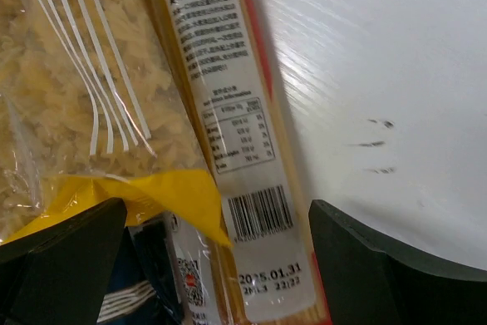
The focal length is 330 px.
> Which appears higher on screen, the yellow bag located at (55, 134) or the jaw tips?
the yellow bag located at (55, 134)
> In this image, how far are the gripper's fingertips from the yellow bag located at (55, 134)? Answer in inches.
3.1 inches
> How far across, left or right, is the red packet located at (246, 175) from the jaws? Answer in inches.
0.5 inches to the right
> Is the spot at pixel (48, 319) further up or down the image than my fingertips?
down
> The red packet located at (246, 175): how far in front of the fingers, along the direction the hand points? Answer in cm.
1.0 centimeters
